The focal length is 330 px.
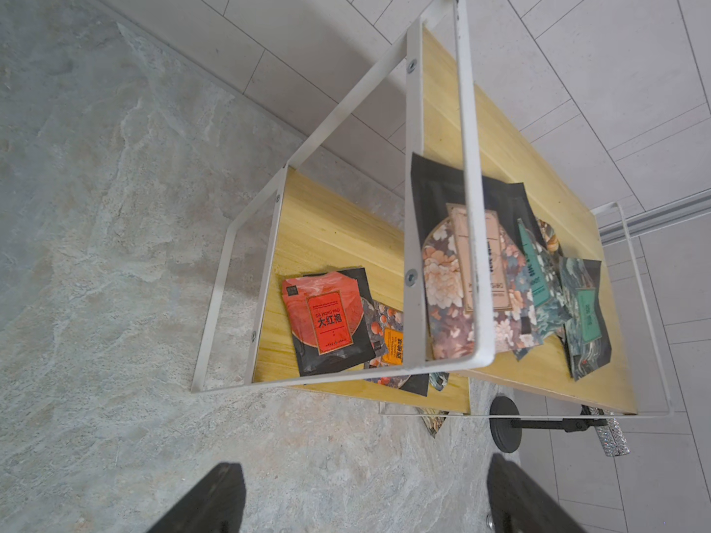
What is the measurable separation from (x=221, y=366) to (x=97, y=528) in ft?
0.532

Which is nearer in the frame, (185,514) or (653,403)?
(185,514)

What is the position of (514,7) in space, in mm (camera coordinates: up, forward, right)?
(308, 430, 204)

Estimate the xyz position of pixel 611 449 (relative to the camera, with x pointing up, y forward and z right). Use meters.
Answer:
(-0.298, 0.534, 0.443)

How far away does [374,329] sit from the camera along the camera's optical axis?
331 mm

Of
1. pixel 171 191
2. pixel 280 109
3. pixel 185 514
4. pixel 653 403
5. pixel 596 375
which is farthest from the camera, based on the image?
pixel 653 403

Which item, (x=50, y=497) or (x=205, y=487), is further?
(x=50, y=497)

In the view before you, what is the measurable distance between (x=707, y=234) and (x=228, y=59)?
0.907 metres

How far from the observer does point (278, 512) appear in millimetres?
379

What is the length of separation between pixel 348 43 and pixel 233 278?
354 mm

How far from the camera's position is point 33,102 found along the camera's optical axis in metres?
0.358

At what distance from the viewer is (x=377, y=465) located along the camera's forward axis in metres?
0.478

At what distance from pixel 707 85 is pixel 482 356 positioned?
0.636 metres

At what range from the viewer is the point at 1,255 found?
307mm

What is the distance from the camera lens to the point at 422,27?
0.667 ft

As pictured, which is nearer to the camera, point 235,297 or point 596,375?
point 596,375

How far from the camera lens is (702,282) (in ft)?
1.974

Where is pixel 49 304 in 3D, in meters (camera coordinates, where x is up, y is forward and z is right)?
(-0.034, 0.316, -0.283)

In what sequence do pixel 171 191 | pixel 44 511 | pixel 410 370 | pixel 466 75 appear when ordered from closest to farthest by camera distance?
pixel 410 370
pixel 466 75
pixel 44 511
pixel 171 191

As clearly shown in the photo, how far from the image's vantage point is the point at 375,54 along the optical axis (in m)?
0.505

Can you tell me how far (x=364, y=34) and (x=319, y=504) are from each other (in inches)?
23.65

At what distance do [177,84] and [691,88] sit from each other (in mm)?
720

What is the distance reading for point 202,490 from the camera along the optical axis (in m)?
0.079
